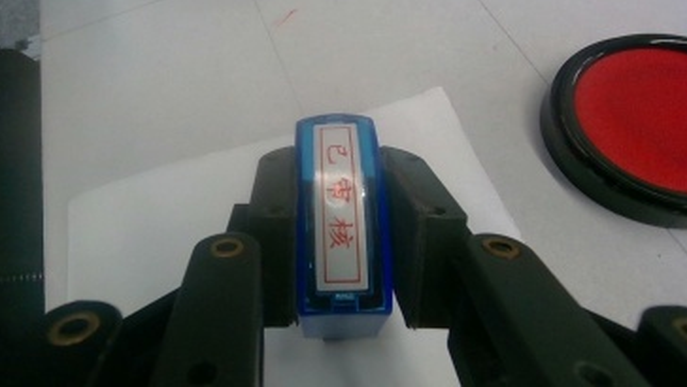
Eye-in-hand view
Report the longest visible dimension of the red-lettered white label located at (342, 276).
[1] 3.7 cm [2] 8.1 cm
1
